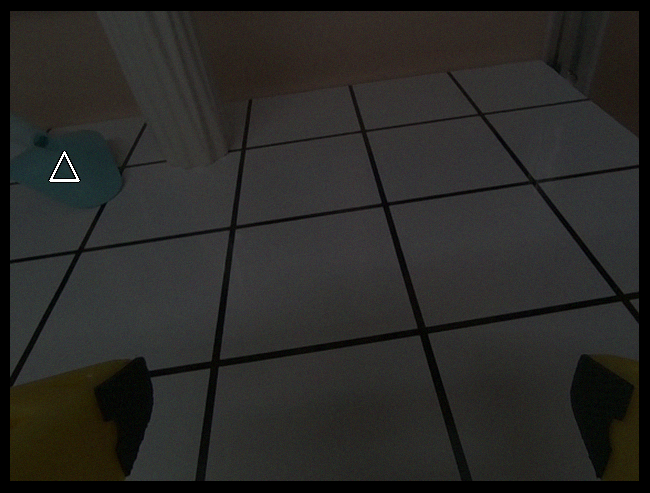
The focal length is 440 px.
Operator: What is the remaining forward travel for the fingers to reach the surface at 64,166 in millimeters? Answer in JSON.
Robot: {"answer_mm": 238}
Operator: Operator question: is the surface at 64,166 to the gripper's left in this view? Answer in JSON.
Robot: {"answer": true}
